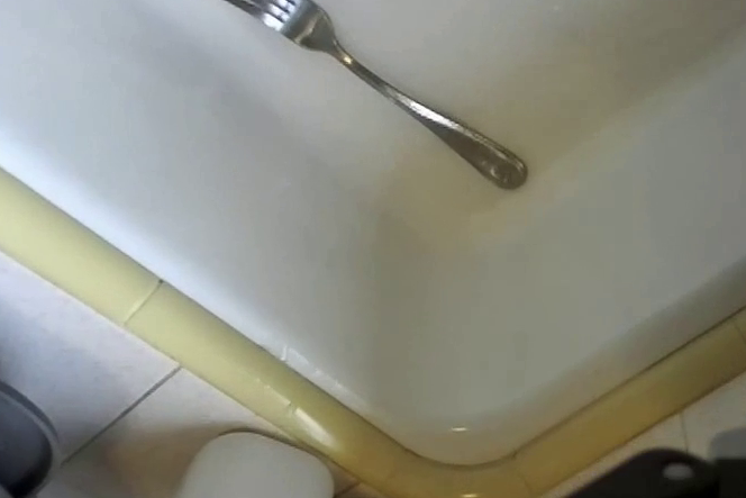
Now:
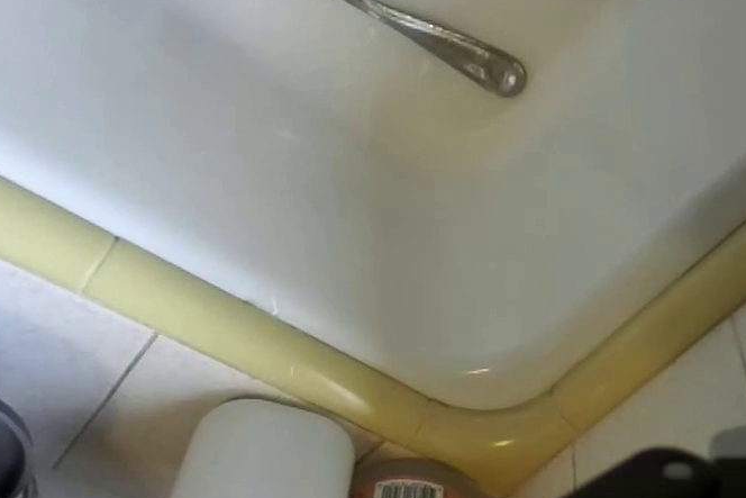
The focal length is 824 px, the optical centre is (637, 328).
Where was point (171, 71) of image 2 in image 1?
[221, 135]
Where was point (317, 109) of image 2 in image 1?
[338, 178]
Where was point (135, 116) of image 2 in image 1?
[188, 173]
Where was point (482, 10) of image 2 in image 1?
[498, 116]
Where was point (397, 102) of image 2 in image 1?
[409, 180]
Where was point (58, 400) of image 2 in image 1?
[75, 413]
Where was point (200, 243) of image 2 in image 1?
[230, 292]
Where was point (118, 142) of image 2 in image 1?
[173, 196]
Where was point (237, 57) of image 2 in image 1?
[277, 126]
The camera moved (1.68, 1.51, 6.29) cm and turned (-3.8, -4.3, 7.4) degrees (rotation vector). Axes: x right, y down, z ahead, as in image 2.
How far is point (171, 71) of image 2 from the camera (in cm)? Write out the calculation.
Same point in image 1: (221, 135)
Lens distortion: small
Without the rotation = (221, 135) rotated by (3.8, 4.3, -7.4) degrees = (266, 135)
Shift in x = 266 - 171 = 95 px
Pixels from centre = 266 - 637 = -371 px
Depth = (focal length × move right - pixels from centre × move ahead) / shift = (824 × 1.68 - (-371) × 6.29) / 95 = (1384.32 - (-2333.59)) / 95 = 3717.91 / 95 = 39.1 cm
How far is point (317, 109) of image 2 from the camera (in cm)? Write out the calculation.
Same point in image 1: (338, 178)
Lens distortion: small
Without the rotation = (338, 178) rotated by (3.8, 4.3, -7.4) degrees = (383, 161)
Shift in x = 383 - 317 = 66 px
Pixels from centre = 383 - 637 = -254 px
Depth = (focal length × move right - pixels from centre × move ahead) / shift = (824 × 1.68 - (-254) × 6.29) / 66 = (1384.32 - (-1597.66)) / 66 = 2981.98 / 66 = 45.2 cm
